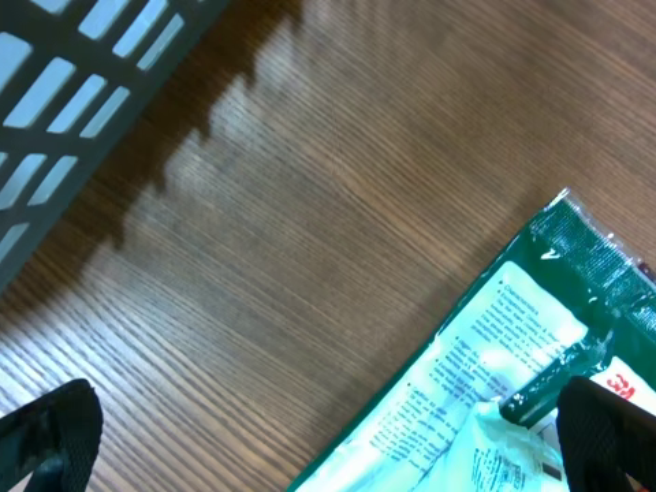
From where the picture was taken, the spot at pixel (14, 334) is about 25.1 centimeters away.
Relative to the camera, the spot at pixel (269, 222) sits at a depth of 23.8 centimeters.
The estimated depth of the spot at pixel (73, 181) from the camera is 21.3 centimeters.
The distance of the spot at pixel (181, 323) from the spot at pixel (342, 421) is about 10.4 centimeters.
